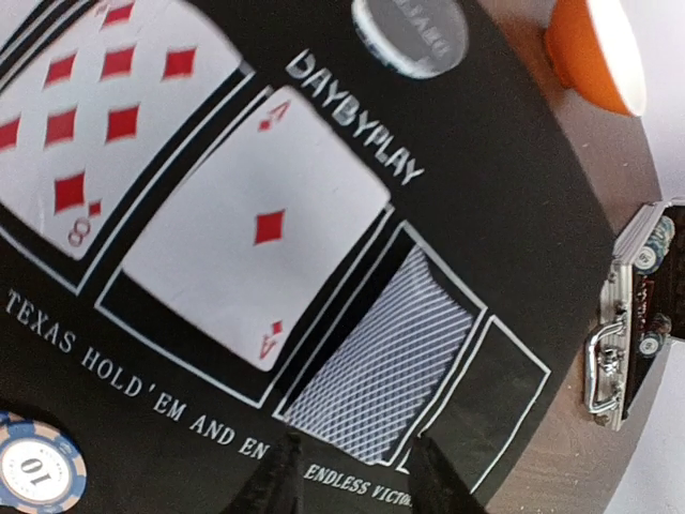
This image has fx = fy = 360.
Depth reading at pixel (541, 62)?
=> 0.211 m
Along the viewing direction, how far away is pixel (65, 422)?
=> 0.088 m
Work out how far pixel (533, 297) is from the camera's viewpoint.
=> 0.199 m
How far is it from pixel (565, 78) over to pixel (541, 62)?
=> 0.023 m
